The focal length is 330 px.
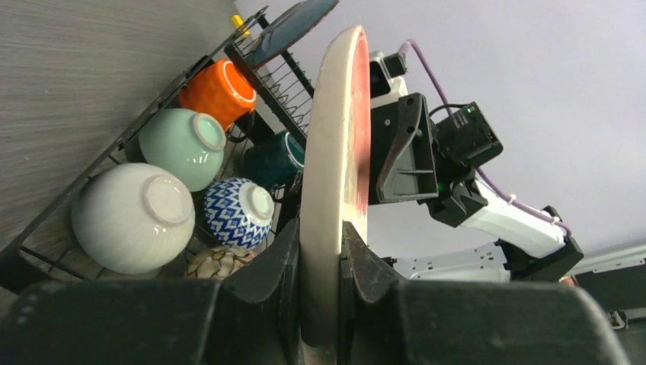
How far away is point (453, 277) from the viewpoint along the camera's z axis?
0.570m

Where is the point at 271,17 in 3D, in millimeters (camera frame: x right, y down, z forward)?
(-135, -439, 864)

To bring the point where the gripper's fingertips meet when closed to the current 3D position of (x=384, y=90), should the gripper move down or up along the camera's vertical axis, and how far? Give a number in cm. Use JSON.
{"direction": "up", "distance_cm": 11.6}

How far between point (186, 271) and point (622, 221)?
3.013ft

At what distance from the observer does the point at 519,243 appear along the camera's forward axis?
486mm

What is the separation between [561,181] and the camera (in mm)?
761

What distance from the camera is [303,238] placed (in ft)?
0.358

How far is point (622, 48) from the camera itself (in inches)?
25.69

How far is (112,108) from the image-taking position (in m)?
0.426

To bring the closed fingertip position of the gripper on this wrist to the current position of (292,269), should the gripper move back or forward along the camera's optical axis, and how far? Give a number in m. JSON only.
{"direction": "back", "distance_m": 0.061}

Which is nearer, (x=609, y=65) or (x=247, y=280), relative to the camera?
(x=247, y=280)

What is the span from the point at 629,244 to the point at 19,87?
1.131 metres

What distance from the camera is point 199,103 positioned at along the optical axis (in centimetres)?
47.6

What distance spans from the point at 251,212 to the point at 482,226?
1.058 ft

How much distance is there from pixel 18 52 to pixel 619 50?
982 mm

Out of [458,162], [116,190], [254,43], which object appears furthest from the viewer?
[254,43]

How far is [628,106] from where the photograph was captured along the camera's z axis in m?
0.677

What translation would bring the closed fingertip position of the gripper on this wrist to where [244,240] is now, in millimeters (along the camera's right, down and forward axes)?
(-105, 61, 302)

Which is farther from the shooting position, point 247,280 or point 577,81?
point 577,81

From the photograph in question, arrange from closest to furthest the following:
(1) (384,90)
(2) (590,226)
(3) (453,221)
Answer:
1. (1) (384,90)
2. (3) (453,221)
3. (2) (590,226)

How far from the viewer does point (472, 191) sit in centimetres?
42.6

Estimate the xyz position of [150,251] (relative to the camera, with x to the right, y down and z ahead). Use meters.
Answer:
(-0.167, 0.066, 0.317)

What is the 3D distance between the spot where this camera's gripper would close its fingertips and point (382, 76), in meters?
0.237

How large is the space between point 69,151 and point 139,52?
0.224m

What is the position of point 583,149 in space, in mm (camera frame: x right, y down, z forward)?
(583, -75, 726)

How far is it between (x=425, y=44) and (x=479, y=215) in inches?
19.70

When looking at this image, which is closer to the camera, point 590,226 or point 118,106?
point 118,106
